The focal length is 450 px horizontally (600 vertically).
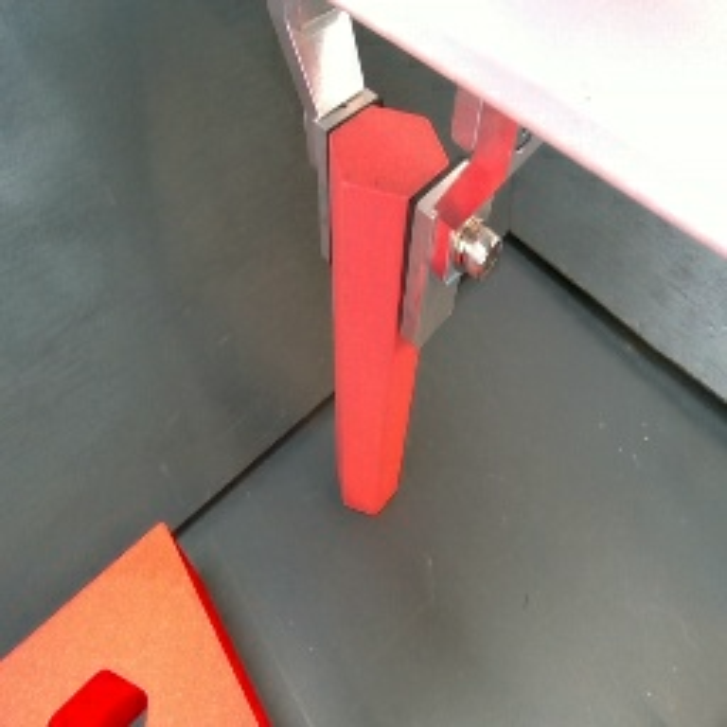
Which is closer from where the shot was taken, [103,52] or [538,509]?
[103,52]

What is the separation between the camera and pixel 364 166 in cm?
12.8

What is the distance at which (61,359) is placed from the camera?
19.4cm

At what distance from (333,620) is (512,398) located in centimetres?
14.0

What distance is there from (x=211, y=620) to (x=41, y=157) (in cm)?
16.2

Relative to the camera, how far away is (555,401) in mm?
264

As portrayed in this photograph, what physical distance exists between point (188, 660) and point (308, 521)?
0.09 metres

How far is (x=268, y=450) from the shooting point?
9.85 inches

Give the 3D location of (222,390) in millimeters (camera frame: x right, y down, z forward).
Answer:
(-68, 9, 228)

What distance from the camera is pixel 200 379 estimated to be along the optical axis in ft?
0.73

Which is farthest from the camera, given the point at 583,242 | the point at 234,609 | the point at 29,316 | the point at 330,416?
the point at 583,242

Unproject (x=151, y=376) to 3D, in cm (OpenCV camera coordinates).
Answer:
(-9.7, 0.3, 21.2)

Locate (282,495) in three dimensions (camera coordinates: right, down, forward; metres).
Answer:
(-0.039, 0.052, 0.238)

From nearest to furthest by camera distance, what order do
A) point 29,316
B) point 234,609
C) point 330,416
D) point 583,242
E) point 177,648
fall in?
point 177,648 < point 29,316 < point 234,609 < point 330,416 < point 583,242

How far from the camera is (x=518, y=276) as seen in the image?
313 mm

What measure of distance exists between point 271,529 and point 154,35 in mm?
188

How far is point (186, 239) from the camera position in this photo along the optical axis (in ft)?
0.71

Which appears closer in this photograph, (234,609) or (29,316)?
(29,316)

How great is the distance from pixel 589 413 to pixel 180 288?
0.23 metres

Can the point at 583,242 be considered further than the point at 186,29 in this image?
Yes

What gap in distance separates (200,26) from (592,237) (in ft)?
0.83

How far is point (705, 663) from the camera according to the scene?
19.8cm

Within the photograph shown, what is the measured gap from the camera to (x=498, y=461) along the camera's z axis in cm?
24.6
